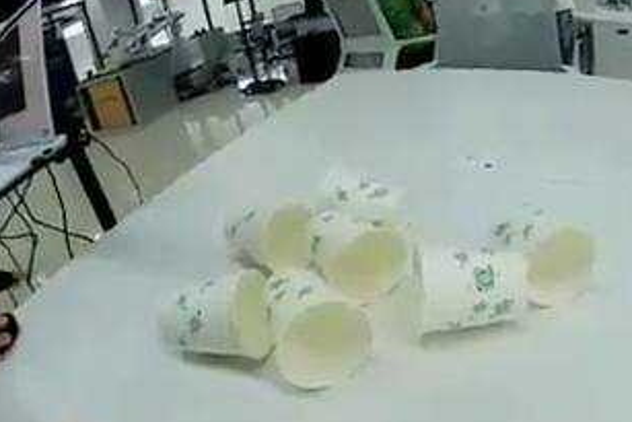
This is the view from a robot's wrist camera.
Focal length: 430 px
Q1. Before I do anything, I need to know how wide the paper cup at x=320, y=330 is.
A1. It's about 6.8cm across.

